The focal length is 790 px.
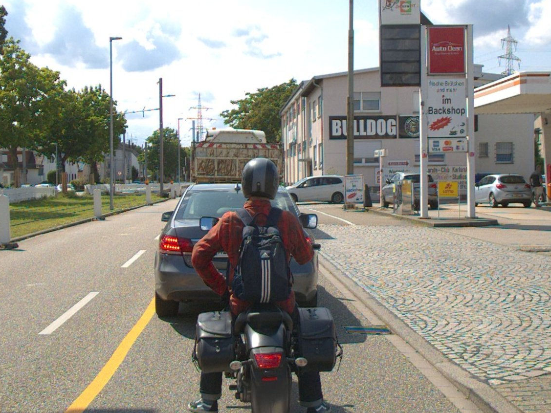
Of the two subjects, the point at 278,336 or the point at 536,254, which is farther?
the point at 536,254

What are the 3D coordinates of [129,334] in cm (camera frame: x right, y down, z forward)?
(-149, 124, 805)

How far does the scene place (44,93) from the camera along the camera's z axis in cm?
6068

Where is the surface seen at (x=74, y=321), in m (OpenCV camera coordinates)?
(-2.20, 1.20, 8.61)

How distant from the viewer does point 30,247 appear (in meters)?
18.8

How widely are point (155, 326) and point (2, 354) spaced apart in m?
1.84

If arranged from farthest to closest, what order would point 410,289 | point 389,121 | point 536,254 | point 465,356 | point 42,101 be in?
point 42,101, point 389,121, point 536,254, point 410,289, point 465,356

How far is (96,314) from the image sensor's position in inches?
358

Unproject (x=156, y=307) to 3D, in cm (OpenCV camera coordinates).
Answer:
(-145, 116, 958)

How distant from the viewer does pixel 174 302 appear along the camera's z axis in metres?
8.61

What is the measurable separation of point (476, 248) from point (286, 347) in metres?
12.3

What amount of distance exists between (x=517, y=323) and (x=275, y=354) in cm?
457

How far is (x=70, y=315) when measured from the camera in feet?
29.6

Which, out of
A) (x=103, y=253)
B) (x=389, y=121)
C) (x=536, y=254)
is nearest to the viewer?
(x=536, y=254)

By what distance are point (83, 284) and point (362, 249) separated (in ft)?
22.9

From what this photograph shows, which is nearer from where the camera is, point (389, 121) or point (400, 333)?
point (400, 333)

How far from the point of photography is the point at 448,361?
22.7 ft

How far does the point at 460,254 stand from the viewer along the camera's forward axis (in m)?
15.2

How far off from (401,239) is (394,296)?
8.38 metres

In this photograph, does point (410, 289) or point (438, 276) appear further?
point (438, 276)

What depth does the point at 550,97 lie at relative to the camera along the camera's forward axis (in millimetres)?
30920

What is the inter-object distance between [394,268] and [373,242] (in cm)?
484

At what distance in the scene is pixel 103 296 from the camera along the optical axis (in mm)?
10635
